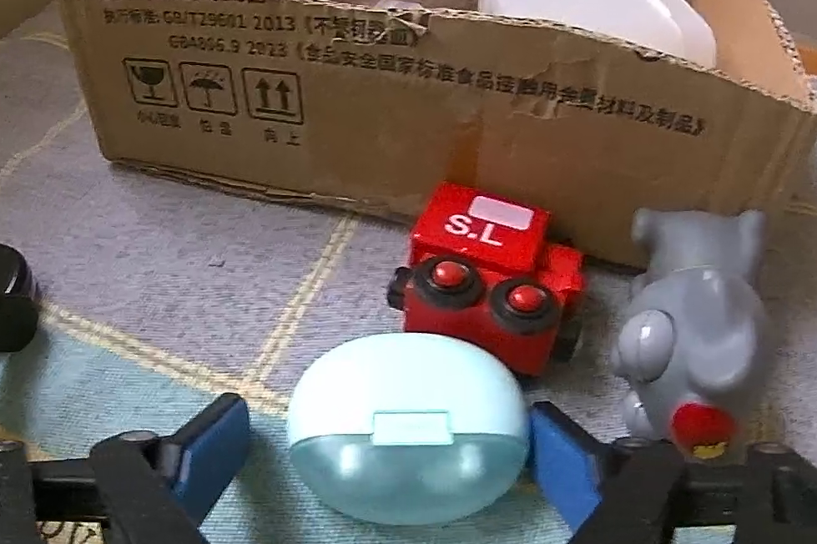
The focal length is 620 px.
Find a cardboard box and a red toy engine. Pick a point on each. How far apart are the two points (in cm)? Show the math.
Cardboard box: pixel (291, 98), depth ≈ 18.6 cm
Red toy engine: pixel (481, 278), depth ≈ 16.1 cm
Gap in the image plane ≈ 7.7 cm
Depth gap = 18.6 − 16.1 = 2.5 cm
Total distance = √(gap in the image plane² + depth gap²) = √(7.7² + 2.5²) = 8.1 cm
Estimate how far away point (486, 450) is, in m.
0.120
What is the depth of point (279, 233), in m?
0.212
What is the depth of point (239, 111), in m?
0.196
